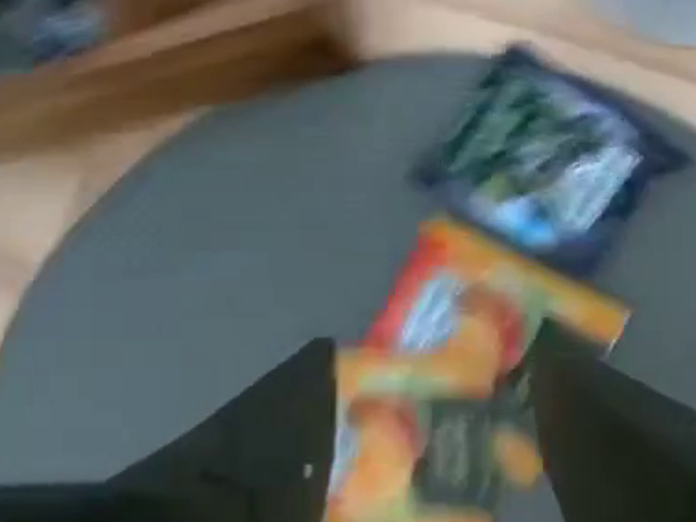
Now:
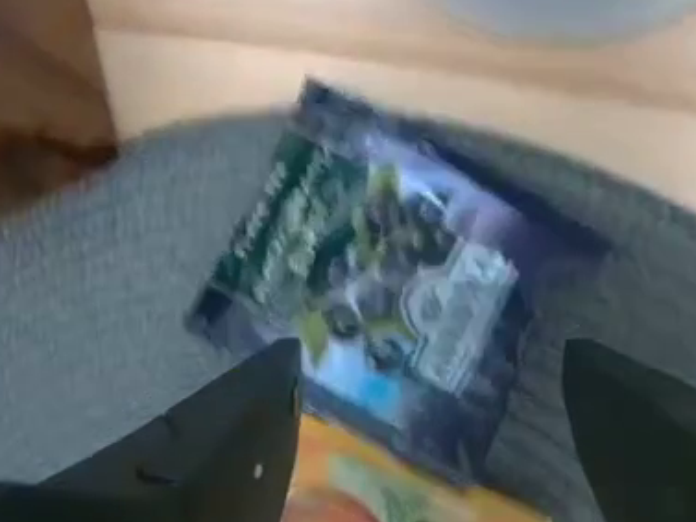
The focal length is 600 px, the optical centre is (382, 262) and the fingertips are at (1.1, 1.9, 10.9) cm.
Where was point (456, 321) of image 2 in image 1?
[594, 190]
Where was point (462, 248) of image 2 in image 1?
[607, 148]
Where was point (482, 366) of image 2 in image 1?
[606, 216]
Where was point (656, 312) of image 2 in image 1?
out of view
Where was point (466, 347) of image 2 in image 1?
[597, 204]
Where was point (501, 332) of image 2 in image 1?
[618, 200]
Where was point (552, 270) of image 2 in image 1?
[657, 169]
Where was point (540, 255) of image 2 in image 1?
[651, 159]
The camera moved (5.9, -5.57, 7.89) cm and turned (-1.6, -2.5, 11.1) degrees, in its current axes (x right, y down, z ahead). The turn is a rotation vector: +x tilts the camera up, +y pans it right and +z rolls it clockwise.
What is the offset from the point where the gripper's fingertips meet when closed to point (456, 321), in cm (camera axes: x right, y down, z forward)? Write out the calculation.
Match in image 1: (594, 190)
Lens distortion: small
With the camera's turn undone = (594, 190) rotated by (1.6, 2.5, -11.1) degrees = (605, 129)
Shift in y = 129 - 321 = -192 px
Pixels from centre = 129 - 262 = -133 px
Depth = (focal length × move down - pixels from centre × move ahead) / shift = (600 × (-5.57) - (-133) × 7.89) / (-192) = (-3342 - (-1049.37)) / (-192) = -2292.63 / (-192) = 11.9 cm
Right of the camera = (x - centre x) × depth / focal length = (456 - 382) × 11.9 / 600 = 1.5 cm
Down from the camera = (y - centre y) × depth / focal length = (321 - 262) × 11.9 / 600 = 1.2 cm
From the fingertips = (right, down, depth) - fingertips = (1.5, 1.2, 11.9) - (1.1, 1.9, 10.9) = (0.4, -0.7, 1.0) cm
Between the fingers? maybe
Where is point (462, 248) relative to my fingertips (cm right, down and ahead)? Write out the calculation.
Match in image 1: (607, 148)
Lens distortion: small
With the camera's turn undone = (607, 148) rotated by (1.6, 2.5, -11.1) degrees = (610, 84)
Shift in y = 84 - 248 = -164 px
Pixels from centre = 84 - 262 = -178 px
Depth = (focal length × move down - pixels from centre × move ahead) / shift = (600 × (-5.57) - (-178) × 7.89) / (-164) = (-3342 - (-1404.42)) / (-164) = -1937.58 / (-164) = 11.8 cm
Right of the camera = (x - centre x) × depth / focal length = (462 - 382) × 11.8 / 600 = 1.6 cm
Down from the camera = (y - centre y) × depth / focal length = (248 - 262) × 11.8 / 600 = -0.3 cm
From the fingertips = (right, down, depth) - fingertips = (1.6, -0.3, 11.8) - (1.1, 1.9, 10.9) = (0.5, -2.2, 0.9) cm
Between the fingers? no
